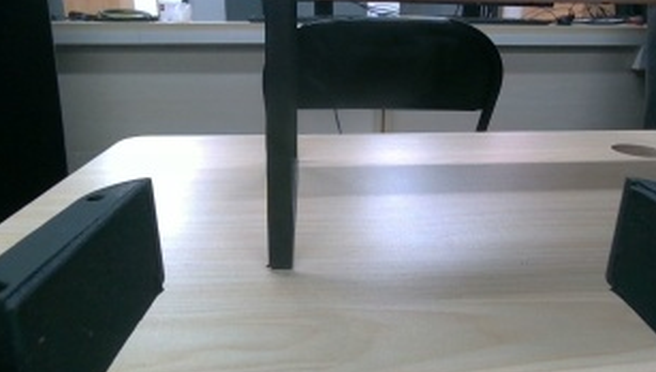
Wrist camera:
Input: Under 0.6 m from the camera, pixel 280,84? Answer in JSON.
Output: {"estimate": true}
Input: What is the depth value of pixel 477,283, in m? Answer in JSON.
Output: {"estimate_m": 0.274}
